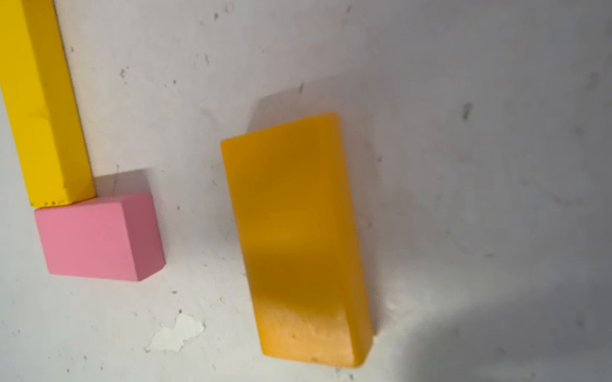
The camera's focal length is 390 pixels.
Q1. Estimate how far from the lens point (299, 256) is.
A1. 104 mm

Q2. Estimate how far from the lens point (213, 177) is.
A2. 127 mm

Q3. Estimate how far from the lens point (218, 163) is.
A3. 125 mm

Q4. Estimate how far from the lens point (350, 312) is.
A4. 103 mm

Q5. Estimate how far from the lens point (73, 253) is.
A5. 143 mm

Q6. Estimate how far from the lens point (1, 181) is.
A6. 182 mm

